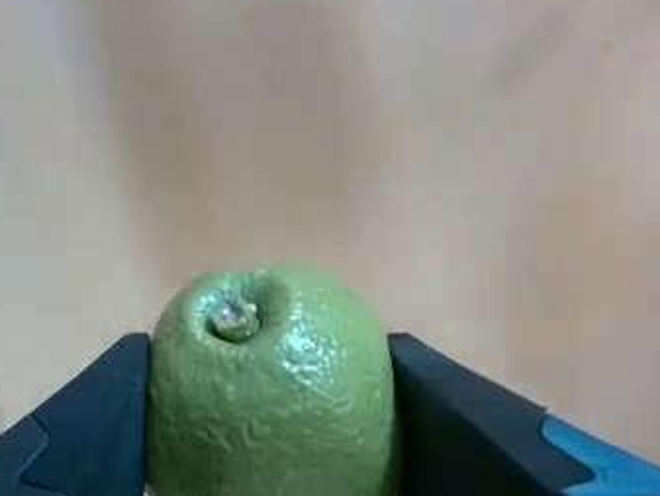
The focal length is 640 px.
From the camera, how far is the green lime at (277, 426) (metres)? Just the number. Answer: 0.082
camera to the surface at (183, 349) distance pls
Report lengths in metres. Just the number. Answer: 0.089
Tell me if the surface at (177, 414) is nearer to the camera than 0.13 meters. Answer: Yes.
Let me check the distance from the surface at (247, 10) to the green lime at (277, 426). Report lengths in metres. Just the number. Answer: 0.115
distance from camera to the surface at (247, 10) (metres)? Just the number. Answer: 0.161
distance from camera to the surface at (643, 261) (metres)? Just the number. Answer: 0.194
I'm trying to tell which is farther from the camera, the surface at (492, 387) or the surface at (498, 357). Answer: surface at (498, 357)
